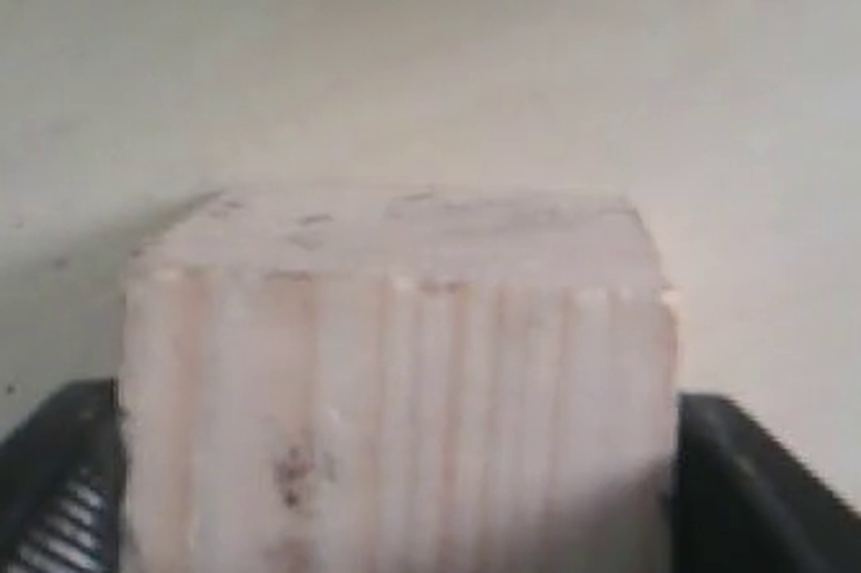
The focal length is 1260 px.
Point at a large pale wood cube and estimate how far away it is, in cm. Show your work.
Pixel: (395, 396)
Edge pixels: (127, 496), (663, 509)
Size in the image = √((663 − 127)² + (509 − 496)²) = 536 px
Actual size ≈ 4.3 cm
Distance from the camera = focal length × actual size ÷ size in the image = 1260 × 4.3 ÷ 536 = 10.1 cm
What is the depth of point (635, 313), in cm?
9.9
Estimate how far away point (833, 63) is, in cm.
14.9
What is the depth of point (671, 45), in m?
0.150
